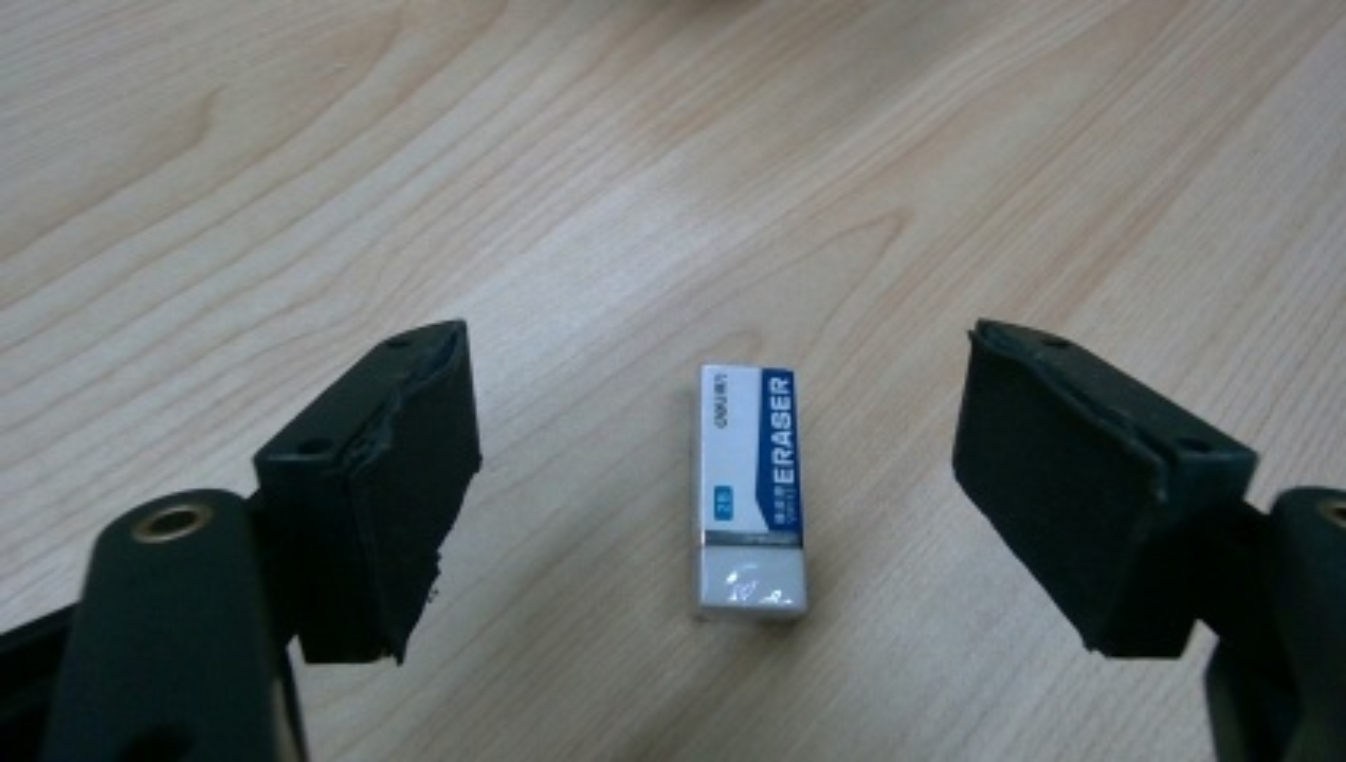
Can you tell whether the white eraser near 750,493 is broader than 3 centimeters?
no
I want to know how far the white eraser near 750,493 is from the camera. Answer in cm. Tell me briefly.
The camera is separated from the white eraser near 750,493 by 11.4 centimeters.
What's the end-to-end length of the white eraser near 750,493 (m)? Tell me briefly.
Physically, the white eraser near 750,493 is about 0.042 meters in length.
